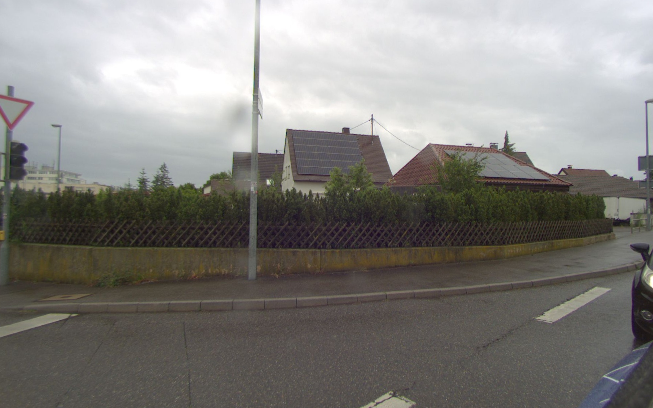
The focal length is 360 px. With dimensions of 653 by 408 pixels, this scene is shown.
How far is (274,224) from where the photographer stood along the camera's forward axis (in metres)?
8.15

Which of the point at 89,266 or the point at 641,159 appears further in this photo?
the point at 641,159

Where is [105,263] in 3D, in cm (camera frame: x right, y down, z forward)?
(-477, 123, 778)

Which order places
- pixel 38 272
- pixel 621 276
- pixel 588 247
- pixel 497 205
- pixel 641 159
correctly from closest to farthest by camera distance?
pixel 621 276, pixel 38 272, pixel 497 205, pixel 588 247, pixel 641 159

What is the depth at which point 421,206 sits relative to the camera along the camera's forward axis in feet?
28.7

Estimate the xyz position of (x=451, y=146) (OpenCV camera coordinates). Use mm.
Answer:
(7715, -3436, 22151)

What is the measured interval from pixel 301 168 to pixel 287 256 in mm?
23283

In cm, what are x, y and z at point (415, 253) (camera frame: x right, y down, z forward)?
(210, 112, 847)

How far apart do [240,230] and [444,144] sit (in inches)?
690

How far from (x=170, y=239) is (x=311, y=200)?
322cm

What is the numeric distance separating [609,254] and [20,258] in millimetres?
15073

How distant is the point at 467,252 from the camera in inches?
352

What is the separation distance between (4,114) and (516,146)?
1877 inches

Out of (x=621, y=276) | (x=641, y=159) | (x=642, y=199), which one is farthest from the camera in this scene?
(x=642, y=199)

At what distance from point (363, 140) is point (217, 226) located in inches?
1123

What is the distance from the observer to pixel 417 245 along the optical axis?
8675 mm

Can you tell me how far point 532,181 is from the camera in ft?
61.5

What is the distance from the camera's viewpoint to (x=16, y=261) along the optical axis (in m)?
8.48

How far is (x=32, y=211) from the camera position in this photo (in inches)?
345

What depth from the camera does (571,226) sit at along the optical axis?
11724 mm

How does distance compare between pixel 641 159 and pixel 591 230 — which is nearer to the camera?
pixel 591 230

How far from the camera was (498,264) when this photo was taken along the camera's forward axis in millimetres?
8456
